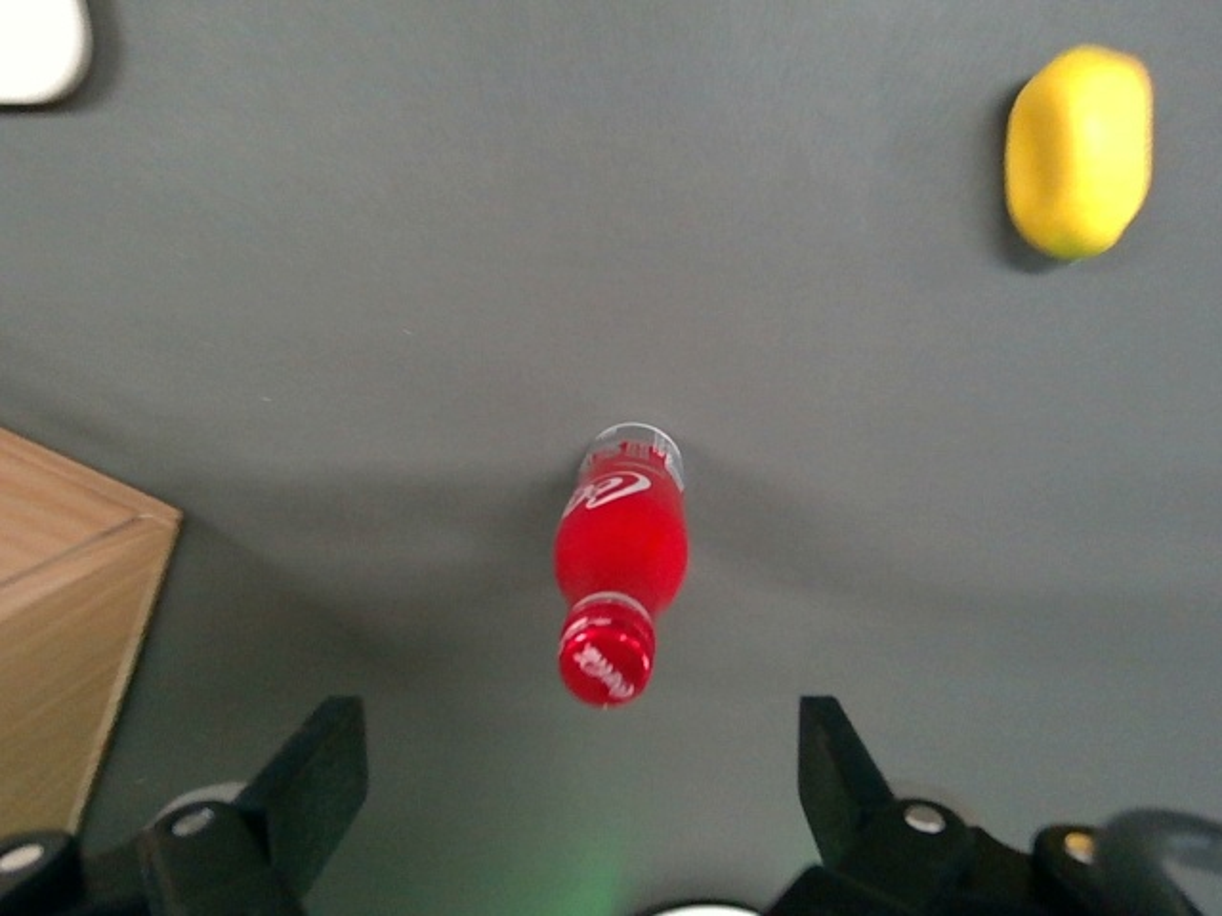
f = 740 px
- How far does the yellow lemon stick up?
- 4.4 centimeters.
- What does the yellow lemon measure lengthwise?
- 8.4 centimeters.
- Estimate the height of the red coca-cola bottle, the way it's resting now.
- 19.5 centimeters.
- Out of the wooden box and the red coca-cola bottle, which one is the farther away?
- The wooden box.
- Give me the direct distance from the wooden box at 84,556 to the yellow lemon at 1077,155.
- 47.3 centimeters.
